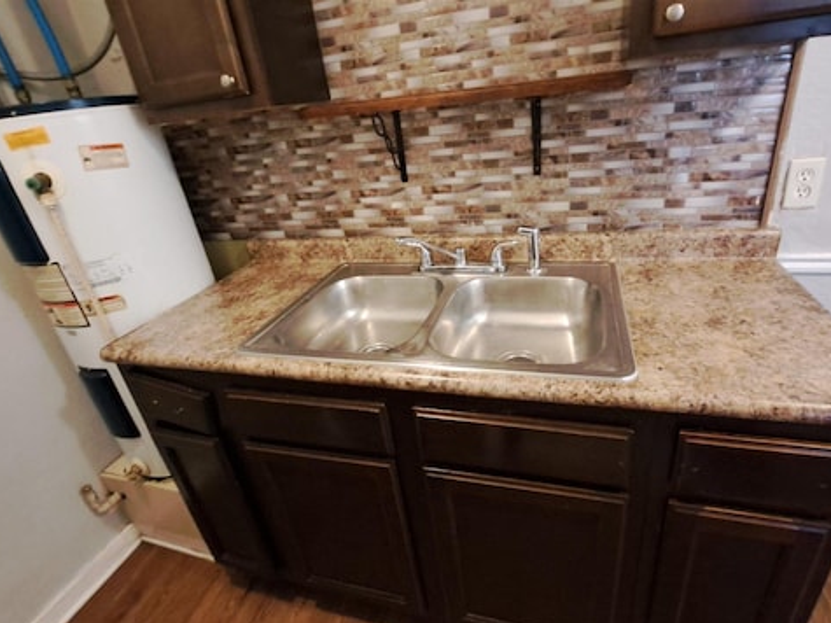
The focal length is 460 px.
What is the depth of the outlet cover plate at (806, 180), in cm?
112.3
